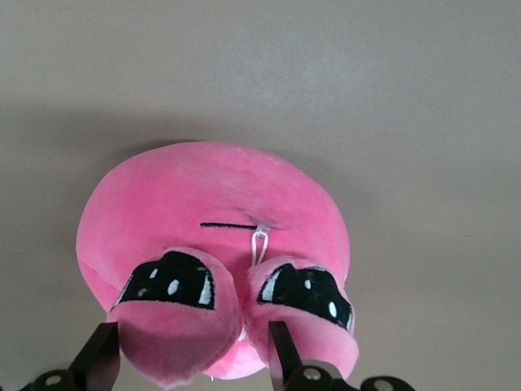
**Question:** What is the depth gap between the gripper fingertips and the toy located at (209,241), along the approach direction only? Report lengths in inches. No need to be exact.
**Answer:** 1 inch

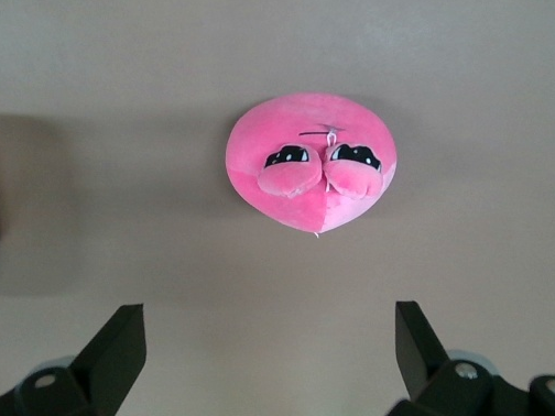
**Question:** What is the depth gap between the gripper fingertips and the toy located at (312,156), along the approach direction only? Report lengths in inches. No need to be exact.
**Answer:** 9 inches

